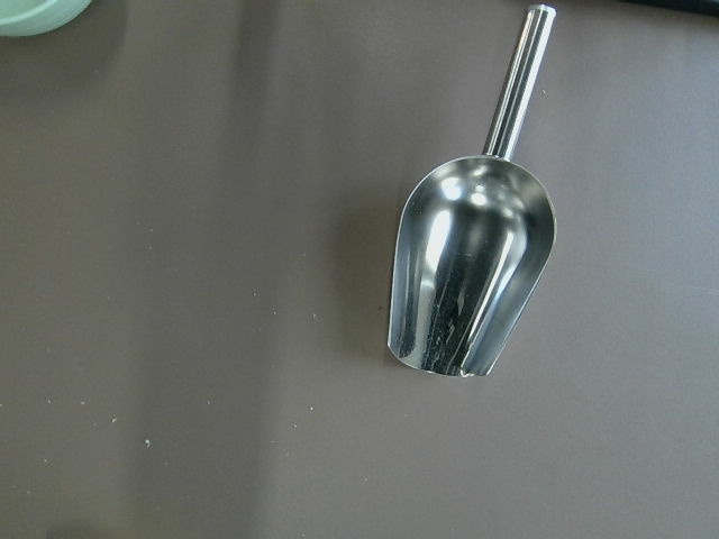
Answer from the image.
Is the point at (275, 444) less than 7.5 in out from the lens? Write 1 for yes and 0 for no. 0
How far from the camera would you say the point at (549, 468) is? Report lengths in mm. 361 mm
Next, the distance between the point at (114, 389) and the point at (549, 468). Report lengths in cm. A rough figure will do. 30 cm
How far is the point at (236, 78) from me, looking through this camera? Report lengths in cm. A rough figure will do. 36 cm
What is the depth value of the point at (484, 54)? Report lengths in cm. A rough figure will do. 36 cm
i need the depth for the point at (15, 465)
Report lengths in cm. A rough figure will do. 35 cm
